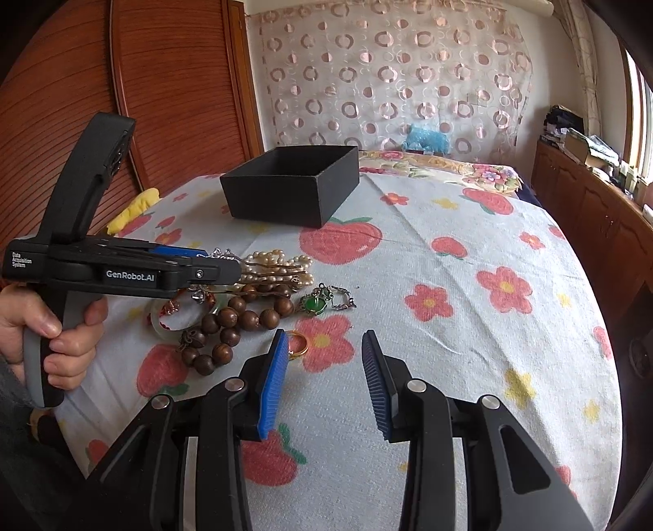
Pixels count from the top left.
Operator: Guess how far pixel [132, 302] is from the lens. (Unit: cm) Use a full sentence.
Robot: The camera is separated from pixel [132, 302] by 20.0 cm.
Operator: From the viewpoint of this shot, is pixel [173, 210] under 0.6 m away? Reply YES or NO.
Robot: YES
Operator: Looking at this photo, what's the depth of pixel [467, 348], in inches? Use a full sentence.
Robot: The estimated depth of pixel [467, 348] from the camera is 5.4 in.
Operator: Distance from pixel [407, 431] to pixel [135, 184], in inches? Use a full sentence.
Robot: A straight line from pixel [135, 184] to pixel [407, 431] would be 44.0 in long.
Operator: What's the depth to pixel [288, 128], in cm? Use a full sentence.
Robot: Along the camera's viewing axis, pixel [288, 128] is 204.5 cm out.
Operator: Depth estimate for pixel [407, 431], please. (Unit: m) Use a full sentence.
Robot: The camera sees pixel [407, 431] at a depth of 0.067 m.
